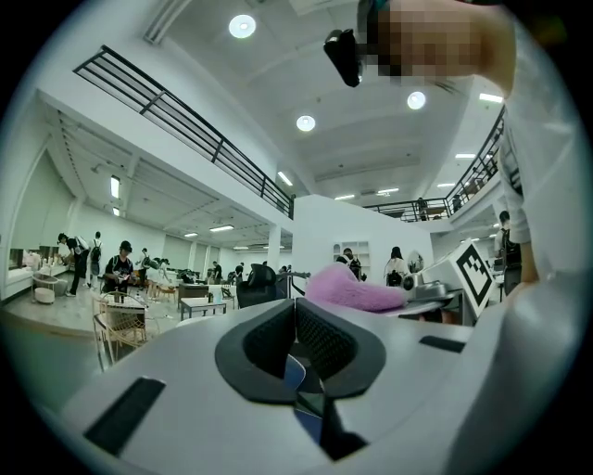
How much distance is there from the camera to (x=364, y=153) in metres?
5.014

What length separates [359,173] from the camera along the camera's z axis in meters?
6.205

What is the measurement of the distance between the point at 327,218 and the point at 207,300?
11.595 ft

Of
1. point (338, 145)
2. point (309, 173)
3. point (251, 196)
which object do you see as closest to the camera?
point (251, 196)

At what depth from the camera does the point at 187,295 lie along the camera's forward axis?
2.882 metres

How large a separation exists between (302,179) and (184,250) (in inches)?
233.34

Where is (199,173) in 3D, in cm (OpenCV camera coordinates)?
(-147.6, -93.6, 181.8)

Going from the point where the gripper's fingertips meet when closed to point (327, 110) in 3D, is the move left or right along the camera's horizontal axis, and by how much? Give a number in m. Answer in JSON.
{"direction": "right", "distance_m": 1.010}

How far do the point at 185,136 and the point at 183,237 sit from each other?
485.3cm

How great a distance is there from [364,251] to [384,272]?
0.703 meters

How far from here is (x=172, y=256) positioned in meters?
4.640

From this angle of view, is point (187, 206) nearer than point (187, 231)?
Yes

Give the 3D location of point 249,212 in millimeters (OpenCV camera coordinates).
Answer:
(-1013, -458, 3023)

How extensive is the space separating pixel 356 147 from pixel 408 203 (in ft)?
9.888

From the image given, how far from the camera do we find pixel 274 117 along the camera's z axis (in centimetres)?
373.7

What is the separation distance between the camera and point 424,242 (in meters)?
2.826

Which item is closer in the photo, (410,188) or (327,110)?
(327,110)

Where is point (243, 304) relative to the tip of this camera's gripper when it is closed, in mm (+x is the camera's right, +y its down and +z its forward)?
(-325, 386, 663)

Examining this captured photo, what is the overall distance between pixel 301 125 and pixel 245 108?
157.0cm

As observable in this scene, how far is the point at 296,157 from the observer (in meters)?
5.169

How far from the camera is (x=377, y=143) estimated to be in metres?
4.397

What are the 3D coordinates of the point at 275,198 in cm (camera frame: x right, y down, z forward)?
(-58.3, -106.8, 412.2)

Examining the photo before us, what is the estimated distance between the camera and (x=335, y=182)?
23.175 feet

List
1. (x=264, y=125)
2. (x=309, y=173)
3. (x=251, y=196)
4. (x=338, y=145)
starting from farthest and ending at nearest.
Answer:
(x=309, y=173) → (x=338, y=145) → (x=264, y=125) → (x=251, y=196)

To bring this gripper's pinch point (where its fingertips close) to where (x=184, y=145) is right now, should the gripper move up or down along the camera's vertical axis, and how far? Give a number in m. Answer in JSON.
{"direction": "up", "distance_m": 1.358}

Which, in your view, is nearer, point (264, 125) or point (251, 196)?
point (251, 196)

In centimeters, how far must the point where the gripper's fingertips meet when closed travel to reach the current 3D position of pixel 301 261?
394.8
